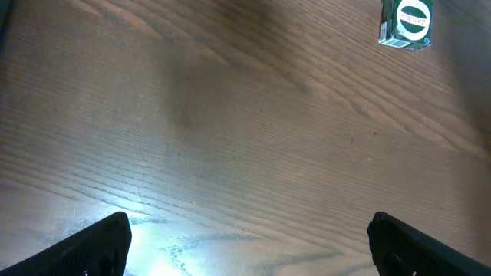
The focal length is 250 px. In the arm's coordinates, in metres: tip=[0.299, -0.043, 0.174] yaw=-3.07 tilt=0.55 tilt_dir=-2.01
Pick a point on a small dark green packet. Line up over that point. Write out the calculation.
Small dark green packet: pixel (406, 16)
Spot straight below the gripper: (197, 172)
Gap right in the image ≈ 0.259 m
Gap up in the image ≈ 0.199 m
Image right, in the arm's axes = (cos(yaw), sin(yaw)) = (cos(-3.07), sin(-3.07)) = (-0.997, -0.072)
Image up, in the arm's axes = (-sin(yaw), cos(yaw)) = (0.072, -0.997)
Move = gap right × image right + gap up × image up = 0.259 × (-0.997, -0.072) + 0.199 × (0.072, -0.997) = (-0.244, -0.217) m
Target = tip + move = (0.299, -0.043) + (-0.244, -0.217) = (0.055, -0.260) m
Length of the move = √((-0.244)² + (-0.217)²) = 0.327 m
Lined up already (within 0.02 m)? 0.327 ≥ 0.02, so no
